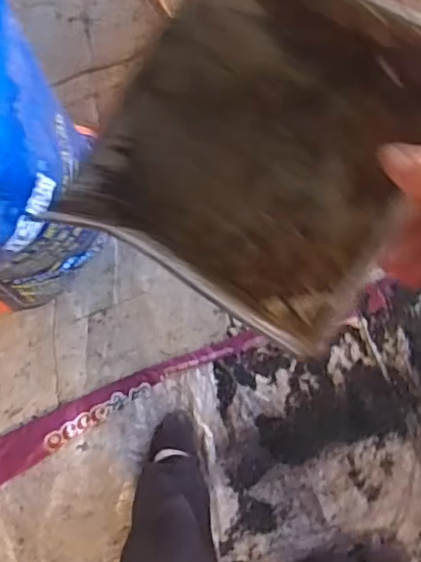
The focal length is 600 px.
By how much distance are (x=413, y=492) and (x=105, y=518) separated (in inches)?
24.03

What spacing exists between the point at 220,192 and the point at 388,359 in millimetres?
903

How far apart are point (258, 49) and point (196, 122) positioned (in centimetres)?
7.0

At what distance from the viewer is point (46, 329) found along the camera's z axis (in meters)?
1.271

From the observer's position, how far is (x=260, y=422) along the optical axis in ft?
4.094

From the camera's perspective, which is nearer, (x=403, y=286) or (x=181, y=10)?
(x=181, y=10)

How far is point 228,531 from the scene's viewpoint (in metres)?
1.216

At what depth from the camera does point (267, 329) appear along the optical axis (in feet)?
1.264

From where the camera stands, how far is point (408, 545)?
1.204m

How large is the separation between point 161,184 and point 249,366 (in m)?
0.850

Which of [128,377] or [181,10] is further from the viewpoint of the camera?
[128,377]

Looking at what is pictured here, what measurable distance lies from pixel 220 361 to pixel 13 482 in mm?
469

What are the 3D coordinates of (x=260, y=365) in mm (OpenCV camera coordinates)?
(104, 172, 1258)

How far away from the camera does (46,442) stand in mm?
1231

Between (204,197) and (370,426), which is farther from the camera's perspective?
(370,426)

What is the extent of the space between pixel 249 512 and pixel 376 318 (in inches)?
18.17

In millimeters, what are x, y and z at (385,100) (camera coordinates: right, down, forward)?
(120, -124, 403)

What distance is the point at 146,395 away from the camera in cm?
125.0

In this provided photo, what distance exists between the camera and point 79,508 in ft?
4.007

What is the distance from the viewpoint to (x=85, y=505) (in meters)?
1.224

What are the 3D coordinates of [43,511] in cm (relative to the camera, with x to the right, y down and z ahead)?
(-32.7, 44.7, 122.2)
